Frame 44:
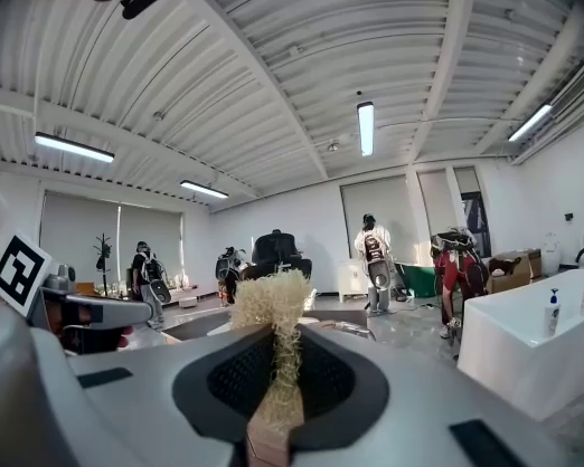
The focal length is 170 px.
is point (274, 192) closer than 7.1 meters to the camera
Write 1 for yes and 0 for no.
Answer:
1
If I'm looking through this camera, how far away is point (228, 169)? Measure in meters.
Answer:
About 3.27 meters from the camera.
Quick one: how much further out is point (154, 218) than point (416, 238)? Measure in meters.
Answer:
Estimated 0.56 meters.
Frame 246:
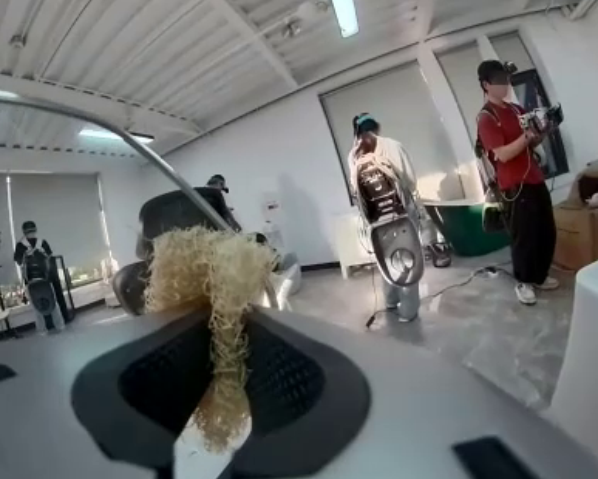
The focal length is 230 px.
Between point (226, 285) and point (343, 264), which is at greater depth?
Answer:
Point (343, 264), by depth.
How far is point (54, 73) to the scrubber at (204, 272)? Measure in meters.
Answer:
Around 2.92 meters, point to point.
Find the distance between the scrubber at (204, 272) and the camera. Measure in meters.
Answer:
About 0.10 meters from the camera.
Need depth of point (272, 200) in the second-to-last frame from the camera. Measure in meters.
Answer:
Maybe 4.46 meters.
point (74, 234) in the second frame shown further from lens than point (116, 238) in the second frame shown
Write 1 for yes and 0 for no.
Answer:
0
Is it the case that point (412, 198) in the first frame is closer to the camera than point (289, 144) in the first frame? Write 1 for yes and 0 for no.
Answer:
0
